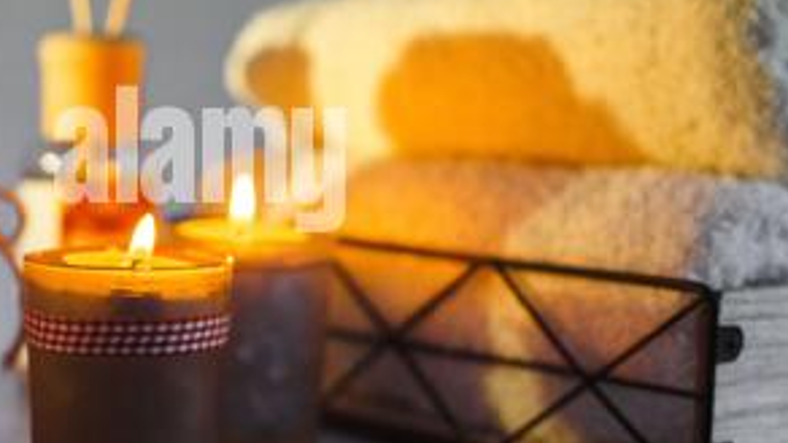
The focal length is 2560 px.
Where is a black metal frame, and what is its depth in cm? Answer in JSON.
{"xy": [568, 368], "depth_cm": 71.4}
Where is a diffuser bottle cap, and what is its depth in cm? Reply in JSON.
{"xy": [87, 79], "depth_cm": 81.7}
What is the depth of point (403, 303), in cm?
77.3
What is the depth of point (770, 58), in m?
0.684
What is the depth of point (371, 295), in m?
0.786
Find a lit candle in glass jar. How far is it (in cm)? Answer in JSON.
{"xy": [125, 379], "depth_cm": 66.1}
